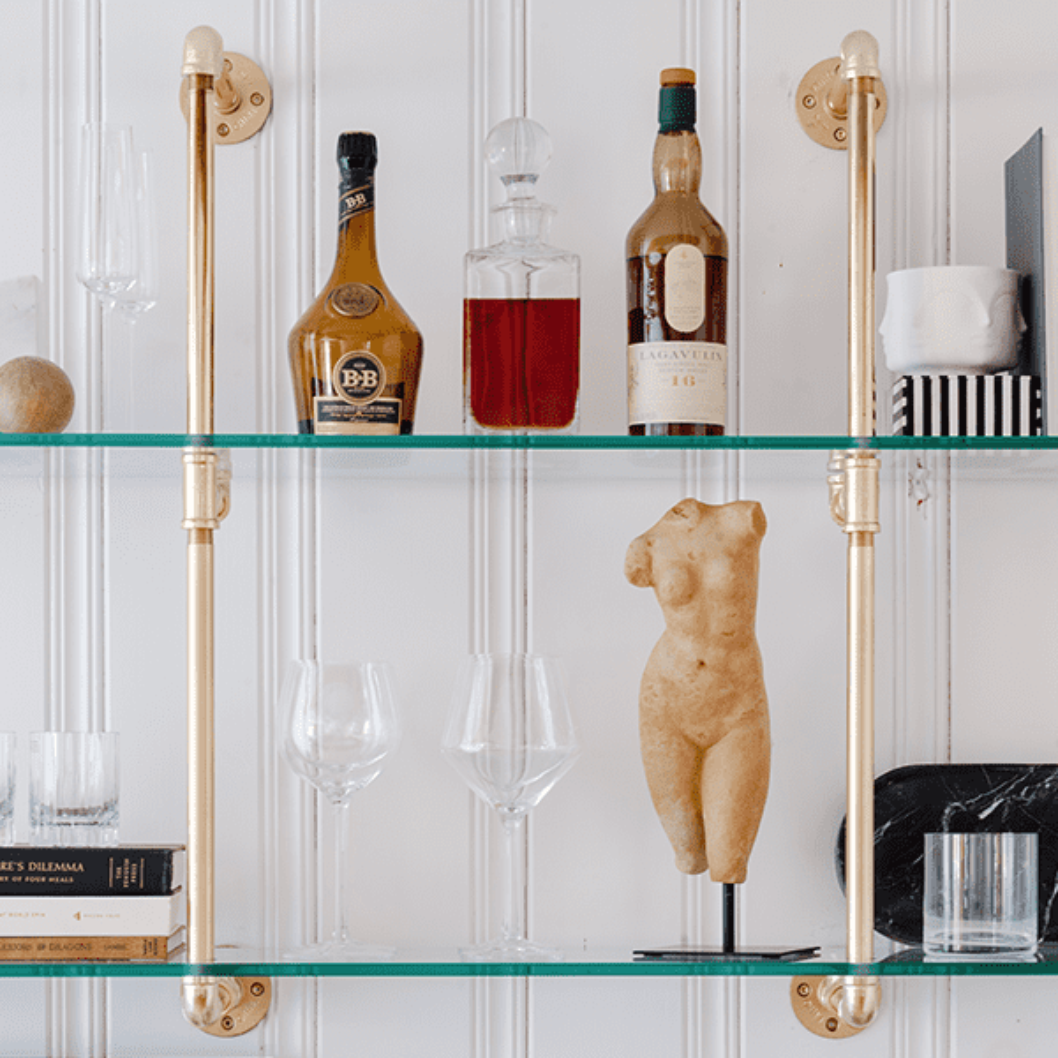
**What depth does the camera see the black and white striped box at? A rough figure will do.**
1.6 m

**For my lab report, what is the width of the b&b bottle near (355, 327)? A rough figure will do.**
0.1 m

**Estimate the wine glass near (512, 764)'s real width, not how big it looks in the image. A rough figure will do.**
0.1 m

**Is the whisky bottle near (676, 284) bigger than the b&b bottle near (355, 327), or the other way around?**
the whisky bottle

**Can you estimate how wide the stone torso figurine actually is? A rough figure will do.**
0.1 m

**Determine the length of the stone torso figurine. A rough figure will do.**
0.3 m

